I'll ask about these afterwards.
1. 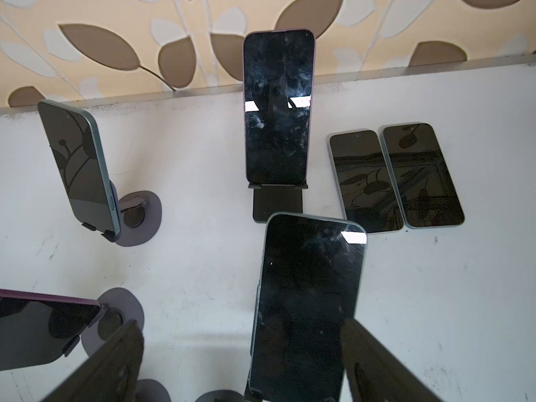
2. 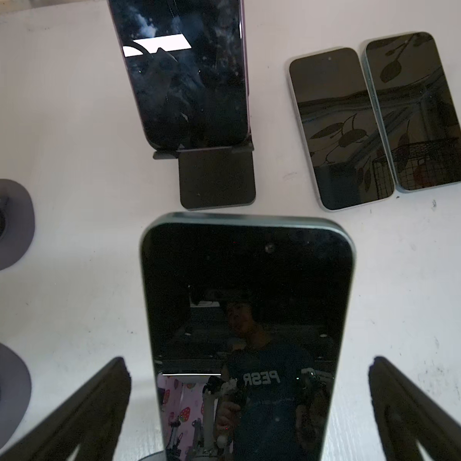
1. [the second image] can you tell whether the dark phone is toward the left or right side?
right
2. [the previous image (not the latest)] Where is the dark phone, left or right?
right
